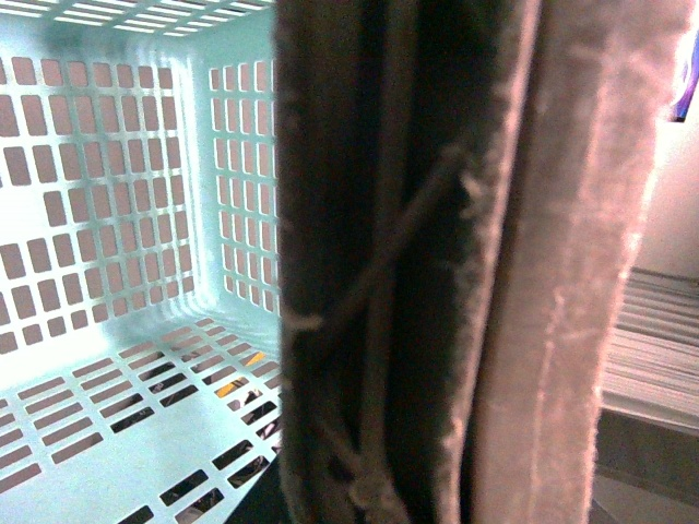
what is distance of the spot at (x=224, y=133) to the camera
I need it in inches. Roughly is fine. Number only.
12
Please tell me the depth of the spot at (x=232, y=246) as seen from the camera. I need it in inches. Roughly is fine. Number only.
13
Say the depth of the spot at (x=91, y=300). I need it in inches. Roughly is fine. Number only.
12
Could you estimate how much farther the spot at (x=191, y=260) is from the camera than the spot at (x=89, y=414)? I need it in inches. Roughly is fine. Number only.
3
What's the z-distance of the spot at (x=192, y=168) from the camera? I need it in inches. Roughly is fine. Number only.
13
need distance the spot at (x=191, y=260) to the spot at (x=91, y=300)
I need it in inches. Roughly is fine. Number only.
3
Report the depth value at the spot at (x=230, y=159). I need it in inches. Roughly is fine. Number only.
12
